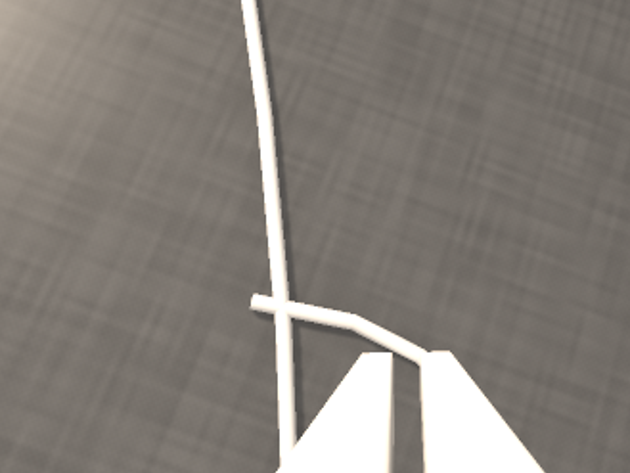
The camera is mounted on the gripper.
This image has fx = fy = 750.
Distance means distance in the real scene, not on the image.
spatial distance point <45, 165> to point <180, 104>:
2.8 centimeters.
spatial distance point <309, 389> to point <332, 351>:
0.8 centimeters.
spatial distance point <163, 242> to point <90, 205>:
1.6 centimeters.
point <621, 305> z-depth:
15.1 centimeters.
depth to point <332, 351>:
14.7 centimeters.
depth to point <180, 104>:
15.5 centimeters.
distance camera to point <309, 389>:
14.6 centimeters.
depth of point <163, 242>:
15.0 centimeters.
